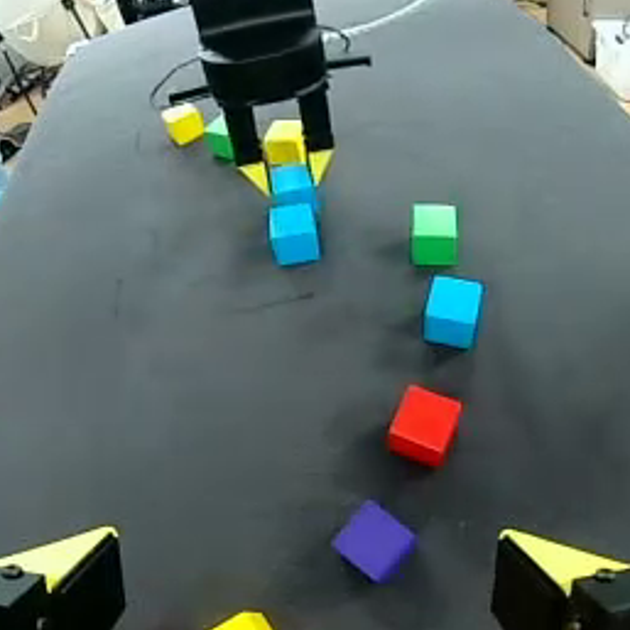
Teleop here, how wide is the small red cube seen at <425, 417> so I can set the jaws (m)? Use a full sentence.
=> The real-world width of the small red cube seen at <425, 417> is close to 0.032m.
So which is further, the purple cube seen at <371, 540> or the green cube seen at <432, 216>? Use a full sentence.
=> Seen from the camera, of the purple cube seen at <371, 540> and the green cube seen at <432, 216> the further one is the green cube.
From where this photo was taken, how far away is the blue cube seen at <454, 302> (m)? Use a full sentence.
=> The distance from the camera to the blue cube seen at <454, 302> is 0.297m.
